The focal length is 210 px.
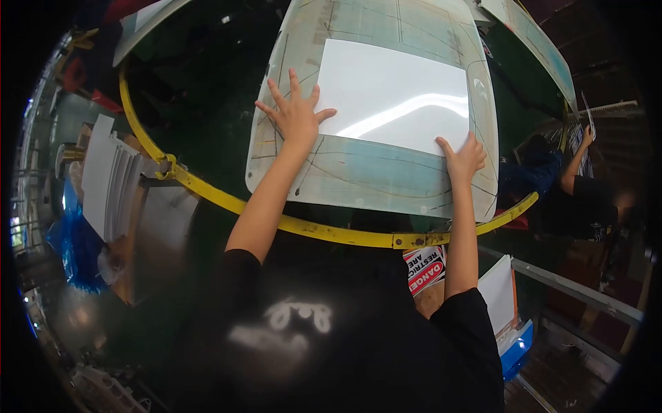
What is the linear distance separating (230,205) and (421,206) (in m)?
0.482

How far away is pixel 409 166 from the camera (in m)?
0.414

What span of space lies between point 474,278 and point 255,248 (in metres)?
0.398

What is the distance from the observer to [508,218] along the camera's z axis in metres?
0.602

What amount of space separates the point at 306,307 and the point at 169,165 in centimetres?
59.2

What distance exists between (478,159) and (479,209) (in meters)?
0.142

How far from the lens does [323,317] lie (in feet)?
0.744

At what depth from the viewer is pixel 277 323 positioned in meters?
0.197

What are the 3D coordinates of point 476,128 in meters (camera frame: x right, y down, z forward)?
(0.350, -0.205, 0.411)

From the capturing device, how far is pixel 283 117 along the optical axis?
1.115 feet

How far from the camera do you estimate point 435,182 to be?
43.4 centimetres

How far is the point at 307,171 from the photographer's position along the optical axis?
39.6cm

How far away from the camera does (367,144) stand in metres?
0.397

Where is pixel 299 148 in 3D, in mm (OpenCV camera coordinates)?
(-58, -101, 333)

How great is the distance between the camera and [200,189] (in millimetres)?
521

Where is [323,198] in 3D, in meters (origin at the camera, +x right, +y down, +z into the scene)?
(-0.023, -0.023, 0.401)
